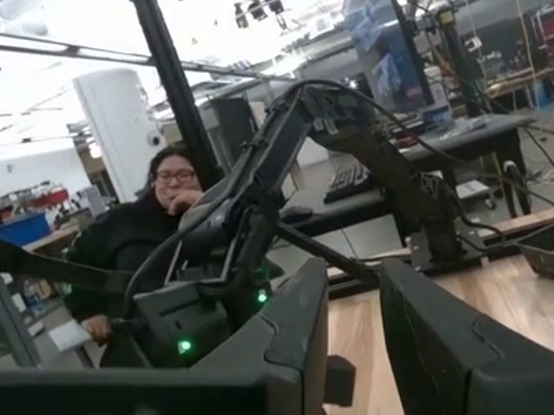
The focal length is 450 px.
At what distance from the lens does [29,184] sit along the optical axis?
16.034 ft

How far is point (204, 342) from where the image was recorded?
356 mm

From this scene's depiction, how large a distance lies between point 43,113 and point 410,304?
5393 mm

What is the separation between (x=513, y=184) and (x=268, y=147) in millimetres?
1382

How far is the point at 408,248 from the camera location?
822mm

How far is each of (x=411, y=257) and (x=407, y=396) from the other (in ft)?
2.461

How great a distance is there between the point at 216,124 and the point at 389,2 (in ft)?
11.203

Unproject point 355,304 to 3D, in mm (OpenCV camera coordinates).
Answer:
(133, 164, 753)

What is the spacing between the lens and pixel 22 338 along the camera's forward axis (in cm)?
325.0

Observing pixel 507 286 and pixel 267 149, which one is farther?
pixel 507 286

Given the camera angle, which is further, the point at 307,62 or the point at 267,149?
the point at 307,62

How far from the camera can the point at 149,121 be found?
3.882 meters

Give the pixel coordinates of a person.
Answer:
(165,215)

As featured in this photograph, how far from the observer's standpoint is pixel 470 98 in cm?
155.4

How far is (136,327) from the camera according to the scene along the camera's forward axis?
0.343 m

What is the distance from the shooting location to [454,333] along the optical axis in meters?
0.067

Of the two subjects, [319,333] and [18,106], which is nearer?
[319,333]

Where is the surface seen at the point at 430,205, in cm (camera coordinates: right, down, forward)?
(25.3, -0.3, 71.9)
